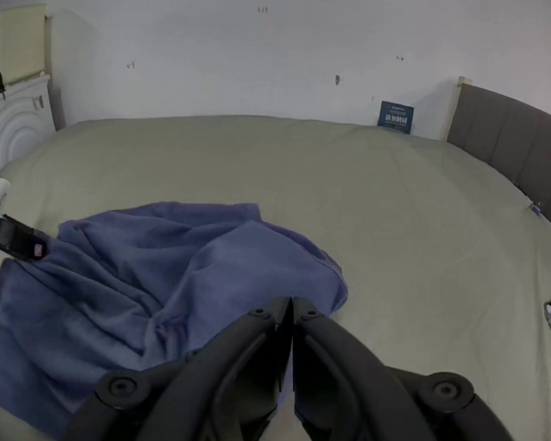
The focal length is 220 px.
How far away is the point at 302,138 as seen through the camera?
627 mm

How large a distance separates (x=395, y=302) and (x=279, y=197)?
23.7 cm

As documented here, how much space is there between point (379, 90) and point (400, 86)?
0.347ft

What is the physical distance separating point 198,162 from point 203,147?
0.101 m

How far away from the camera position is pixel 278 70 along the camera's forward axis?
0.780m

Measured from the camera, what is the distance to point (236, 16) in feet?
2.093

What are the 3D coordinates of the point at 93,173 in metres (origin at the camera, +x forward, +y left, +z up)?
(0.409, 0.430, 0.097)

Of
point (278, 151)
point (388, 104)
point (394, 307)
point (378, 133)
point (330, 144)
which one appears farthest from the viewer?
point (388, 104)

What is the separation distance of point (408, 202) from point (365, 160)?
0.610 ft

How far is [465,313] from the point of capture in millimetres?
196

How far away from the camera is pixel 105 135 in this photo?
0.652 m

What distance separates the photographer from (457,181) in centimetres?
44.8

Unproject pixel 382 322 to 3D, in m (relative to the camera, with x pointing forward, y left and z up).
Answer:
(0.203, -0.110, -0.110)

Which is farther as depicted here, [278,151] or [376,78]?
[376,78]

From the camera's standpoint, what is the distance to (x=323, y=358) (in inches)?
2.59

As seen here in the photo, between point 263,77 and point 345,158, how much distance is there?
1.860ft

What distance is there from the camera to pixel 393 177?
0.449m

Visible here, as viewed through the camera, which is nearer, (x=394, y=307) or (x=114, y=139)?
(x=394, y=307)

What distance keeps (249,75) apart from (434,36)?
2.845 feet

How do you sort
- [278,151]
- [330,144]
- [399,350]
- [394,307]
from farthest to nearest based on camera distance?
[330,144]
[278,151]
[394,307]
[399,350]

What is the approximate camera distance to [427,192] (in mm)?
404

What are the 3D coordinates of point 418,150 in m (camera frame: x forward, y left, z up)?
(0.617, -0.474, 0.226)

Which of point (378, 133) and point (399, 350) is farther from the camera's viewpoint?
point (378, 133)
